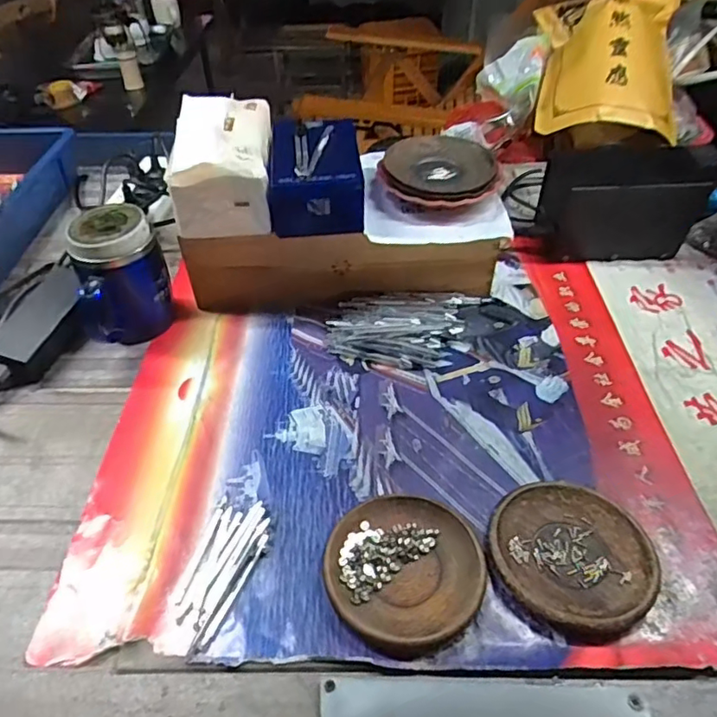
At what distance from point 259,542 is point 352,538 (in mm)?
72

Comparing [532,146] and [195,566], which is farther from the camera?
[532,146]

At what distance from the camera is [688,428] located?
521mm

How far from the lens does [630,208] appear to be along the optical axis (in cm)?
70.1

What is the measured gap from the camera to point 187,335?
619 mm

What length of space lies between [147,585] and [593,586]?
323 mm

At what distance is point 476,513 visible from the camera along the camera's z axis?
18.42 inches

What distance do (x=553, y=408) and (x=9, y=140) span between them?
879mm

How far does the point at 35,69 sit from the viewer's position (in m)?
2.12

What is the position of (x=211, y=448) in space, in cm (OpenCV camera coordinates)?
(-13.3, 8.1, 51.7)

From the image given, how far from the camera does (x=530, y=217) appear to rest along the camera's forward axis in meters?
0.76

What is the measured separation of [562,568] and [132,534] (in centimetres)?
33.2

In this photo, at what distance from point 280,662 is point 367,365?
28.8 centimetres

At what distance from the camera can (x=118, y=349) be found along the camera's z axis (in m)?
0.61

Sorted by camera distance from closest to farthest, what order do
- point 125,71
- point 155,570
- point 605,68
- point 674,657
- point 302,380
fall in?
point 674,657 → point 155,570 → point 302,380 → point 605,68 → point 125,71

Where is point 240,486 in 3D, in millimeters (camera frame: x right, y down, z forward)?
(-101, 109, 490)

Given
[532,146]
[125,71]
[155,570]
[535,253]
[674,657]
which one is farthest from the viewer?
[125,71]

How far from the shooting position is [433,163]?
0.62 m

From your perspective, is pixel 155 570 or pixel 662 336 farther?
pixel 662 336

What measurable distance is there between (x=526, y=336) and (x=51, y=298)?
0.50m

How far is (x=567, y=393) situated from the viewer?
55.2 cm

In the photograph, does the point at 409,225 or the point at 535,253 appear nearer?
the point at 409,225

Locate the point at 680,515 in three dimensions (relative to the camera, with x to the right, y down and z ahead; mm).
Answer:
(253, 123, 462)
